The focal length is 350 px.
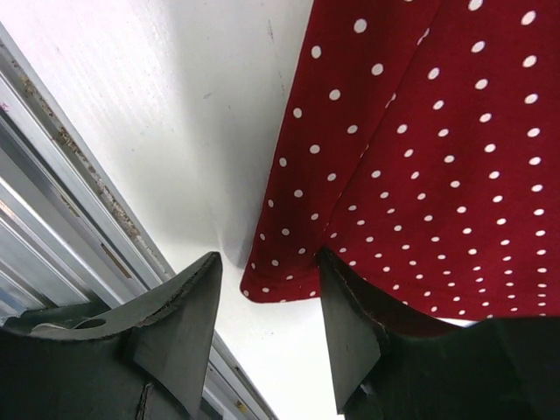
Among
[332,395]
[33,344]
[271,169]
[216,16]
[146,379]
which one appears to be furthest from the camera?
[332,395]

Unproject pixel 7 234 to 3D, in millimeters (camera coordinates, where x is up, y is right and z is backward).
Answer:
(-12, -129, -159)

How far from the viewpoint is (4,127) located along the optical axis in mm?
125

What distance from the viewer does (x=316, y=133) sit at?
0.10m

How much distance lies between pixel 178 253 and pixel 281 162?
0.243 ft

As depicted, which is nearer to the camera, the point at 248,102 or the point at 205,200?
the point at 248,102

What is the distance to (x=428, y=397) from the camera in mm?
47

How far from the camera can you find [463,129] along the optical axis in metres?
0.10

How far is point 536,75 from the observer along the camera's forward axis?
92 millimetres

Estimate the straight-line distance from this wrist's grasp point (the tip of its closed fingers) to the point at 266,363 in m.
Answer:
0.12

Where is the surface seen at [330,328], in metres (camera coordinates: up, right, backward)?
(-0.040, 0.015, -0.115)

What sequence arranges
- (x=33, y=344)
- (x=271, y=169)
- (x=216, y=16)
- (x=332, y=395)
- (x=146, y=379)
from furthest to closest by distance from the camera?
1. (x=332, y=395)
2. (x=271, y=169)
3. (x=216, y=16)
4. (x=146, y=379)
5. (x=33, y=344)

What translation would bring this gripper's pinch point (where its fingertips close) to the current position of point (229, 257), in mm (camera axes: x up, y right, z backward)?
(-3, -20, -9)

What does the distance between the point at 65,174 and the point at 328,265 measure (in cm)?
11.2

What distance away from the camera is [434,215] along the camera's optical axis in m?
0.13

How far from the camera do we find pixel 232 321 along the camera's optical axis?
19.6cm

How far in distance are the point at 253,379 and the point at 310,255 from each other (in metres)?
0.15

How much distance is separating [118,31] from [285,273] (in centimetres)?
10.4

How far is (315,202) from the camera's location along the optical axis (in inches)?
4.78

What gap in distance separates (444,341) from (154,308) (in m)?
0.07

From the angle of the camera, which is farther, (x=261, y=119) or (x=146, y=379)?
(x=261, y=119)

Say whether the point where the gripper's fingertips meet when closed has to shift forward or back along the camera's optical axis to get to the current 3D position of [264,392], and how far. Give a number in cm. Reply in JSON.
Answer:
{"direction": "forward", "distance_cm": 11.3}

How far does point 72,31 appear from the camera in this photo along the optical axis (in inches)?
3.80

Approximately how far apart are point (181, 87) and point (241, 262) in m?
0.08

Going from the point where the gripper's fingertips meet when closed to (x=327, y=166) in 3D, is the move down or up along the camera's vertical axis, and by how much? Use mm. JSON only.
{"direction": "up", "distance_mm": 33}

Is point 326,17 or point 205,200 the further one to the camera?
point 205,200

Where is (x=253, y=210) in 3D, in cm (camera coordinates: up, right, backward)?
(0.0, -1.2, -13.8)
